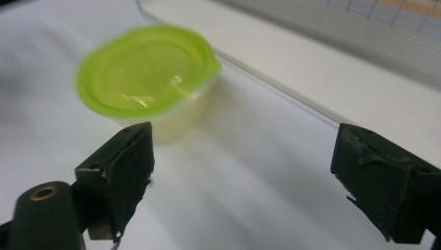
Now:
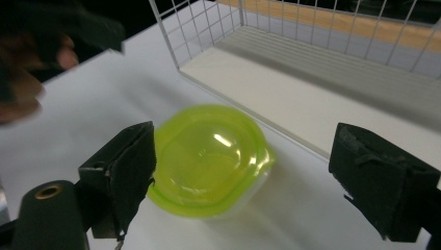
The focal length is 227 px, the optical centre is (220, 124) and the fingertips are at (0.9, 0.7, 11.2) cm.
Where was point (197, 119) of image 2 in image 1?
[146, 39]
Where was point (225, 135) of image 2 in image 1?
[173, 55]
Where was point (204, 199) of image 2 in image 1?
[142, 105]
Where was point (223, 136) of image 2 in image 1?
[171, 56]
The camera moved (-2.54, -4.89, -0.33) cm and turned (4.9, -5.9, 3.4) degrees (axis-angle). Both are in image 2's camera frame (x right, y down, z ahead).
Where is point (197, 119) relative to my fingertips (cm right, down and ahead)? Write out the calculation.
In image 1: (146, 39)
Lens distortion: small
Corrected for the turn = (146, 39) rotated by (-4.9, 5.9, -3.4) degrees = (169, 66)
Shift in y = 66 - 119 = -53 px
Pixels from centre = 66 - 124 = -58 px
Depth = (focal length · move down - pixels from centre · move ahead) / shift = (227 · (-4.89) - (-58) · (-0.33)) / (-53) = (-1110.03 - 19.14) / (-53) = -1129.17 / (-53) = 21.3 cm
Right of the camera = (x - centre x) · depth / focal length = (197 - 220) · 21.3 / 227 = -2.2 cm
Down from the camera = (y - centre y) · depth / focal length = (119 - 124) · 21.3 / 227 = -0.5 cm
From the fingertips = (right, down, depth) - fingertips = (-2.2, -0.5, 21.3) - (0.9, 0.7, 11.2) = (-3.1, -1.2, 10.1) cm
Would closing now pinch that exact spot? no
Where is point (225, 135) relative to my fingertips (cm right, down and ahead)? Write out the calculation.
In image 1: (173, 55)
Lens distortion: small
Corrected for the turn = (173, 55) rotated by (-4.9, 5.9, -3.4) degrees = (194, 79)
Shift in y = 79 - 135 = -56 px
Pixels from centre = 79 - 124 = -45 px
Depth = (focal length · move down - pixels from centre · move ahead) / shift = (227 · (-4.89) - (-45) · (-0.33)) / (-56) = (-1110.03 - 14.85) / (-56) = -1124.88 / (-56) = 20.1 cm
Right of the camera = (x - centre x) · depth / focal length = (225 - 220) · 20.1 / 227 = 0.4 cm
Down from the camera = (y - centre y) · depth / focal length = (135 - 124) · 20.1 / 227 = 1.0 cm
From the fingertips = (right, down, depth) - fingertips = (0.4, 1.0, 20.1) - (0.9, 0.7, 11.2) = (-0.5, 0.3, 8.9) cm
Would closing now pinch that exact spot? no
